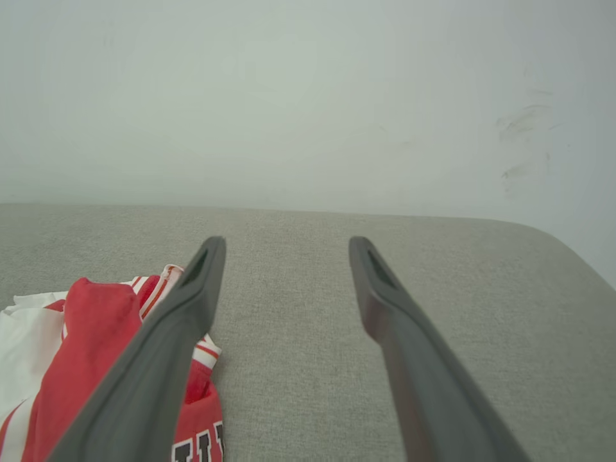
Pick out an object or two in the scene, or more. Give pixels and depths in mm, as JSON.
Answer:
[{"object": "garment", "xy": [35, 366], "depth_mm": 184}]

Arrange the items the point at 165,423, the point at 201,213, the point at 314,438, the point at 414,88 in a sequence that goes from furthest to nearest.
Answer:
the point at 414,88 → the point at 201,213 → the point at 314,438 → the point at 165,423

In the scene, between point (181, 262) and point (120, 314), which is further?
point (181, 262)

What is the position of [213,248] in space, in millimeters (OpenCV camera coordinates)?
(-30, 6, 97)

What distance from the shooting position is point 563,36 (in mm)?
504

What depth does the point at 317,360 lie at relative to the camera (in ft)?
0.866

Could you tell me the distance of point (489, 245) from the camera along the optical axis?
430mm

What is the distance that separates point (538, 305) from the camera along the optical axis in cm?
33.7

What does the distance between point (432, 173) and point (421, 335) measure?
1.995ft

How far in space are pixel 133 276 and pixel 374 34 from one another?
0.511 metres

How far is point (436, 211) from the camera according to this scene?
0.665m

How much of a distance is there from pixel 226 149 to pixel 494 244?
19.14 inches

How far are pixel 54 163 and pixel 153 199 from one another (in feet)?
0.768

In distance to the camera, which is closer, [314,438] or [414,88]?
[314,438]

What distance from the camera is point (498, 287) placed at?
0.356 metres

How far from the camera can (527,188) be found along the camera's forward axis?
634 millimetres

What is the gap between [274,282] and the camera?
13.41 inches

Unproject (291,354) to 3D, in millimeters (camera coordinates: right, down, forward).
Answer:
(-15, 105, 267)
